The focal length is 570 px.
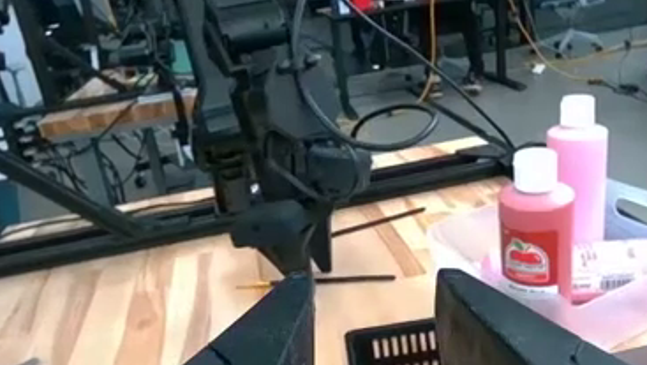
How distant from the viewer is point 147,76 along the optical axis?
1974 mm

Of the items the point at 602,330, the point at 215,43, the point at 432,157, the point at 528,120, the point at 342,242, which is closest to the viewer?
the point at 602,330

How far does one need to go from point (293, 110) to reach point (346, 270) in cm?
20.9

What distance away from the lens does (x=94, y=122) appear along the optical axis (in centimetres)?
173.1

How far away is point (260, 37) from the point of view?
0.520m

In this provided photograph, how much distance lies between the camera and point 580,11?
4.650 meters

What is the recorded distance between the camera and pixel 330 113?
0.486 m

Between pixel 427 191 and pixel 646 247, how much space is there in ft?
1.082

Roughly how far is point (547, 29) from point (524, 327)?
5077 mm

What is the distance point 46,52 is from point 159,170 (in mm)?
631

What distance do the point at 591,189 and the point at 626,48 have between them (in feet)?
16.138

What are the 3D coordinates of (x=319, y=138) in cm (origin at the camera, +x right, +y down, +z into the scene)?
(-0.3, -3.7, 49.4)

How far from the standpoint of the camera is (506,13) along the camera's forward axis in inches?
173.98

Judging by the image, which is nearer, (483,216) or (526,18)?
(483,216)

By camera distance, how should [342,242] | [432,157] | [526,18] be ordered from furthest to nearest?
[526,18]
[432,157]
[342,242]

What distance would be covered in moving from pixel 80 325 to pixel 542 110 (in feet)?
12.185

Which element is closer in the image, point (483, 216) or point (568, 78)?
point (483, 216)

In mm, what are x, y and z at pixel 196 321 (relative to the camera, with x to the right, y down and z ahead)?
(-124, 136, 557)

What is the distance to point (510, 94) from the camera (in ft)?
14.179

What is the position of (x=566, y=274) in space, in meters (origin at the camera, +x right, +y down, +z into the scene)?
(0.165, 0.062, 0.386)

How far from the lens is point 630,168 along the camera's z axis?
2.933 meters

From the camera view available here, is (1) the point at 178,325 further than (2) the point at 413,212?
No

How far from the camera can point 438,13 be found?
170.26 inches
